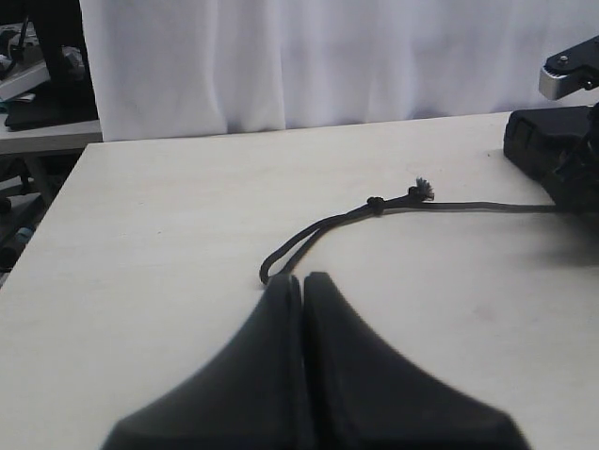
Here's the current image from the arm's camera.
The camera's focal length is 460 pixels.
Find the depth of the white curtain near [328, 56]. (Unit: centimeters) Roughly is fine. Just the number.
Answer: 63
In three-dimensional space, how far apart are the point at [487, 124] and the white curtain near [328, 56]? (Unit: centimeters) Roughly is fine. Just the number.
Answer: 25
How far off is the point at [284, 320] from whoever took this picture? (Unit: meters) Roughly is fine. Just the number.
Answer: 0.09
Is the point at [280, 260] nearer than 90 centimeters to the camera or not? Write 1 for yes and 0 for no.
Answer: 1
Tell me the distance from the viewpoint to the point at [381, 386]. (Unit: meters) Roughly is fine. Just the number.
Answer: 0.07
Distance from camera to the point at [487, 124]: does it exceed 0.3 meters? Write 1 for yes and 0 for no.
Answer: 1
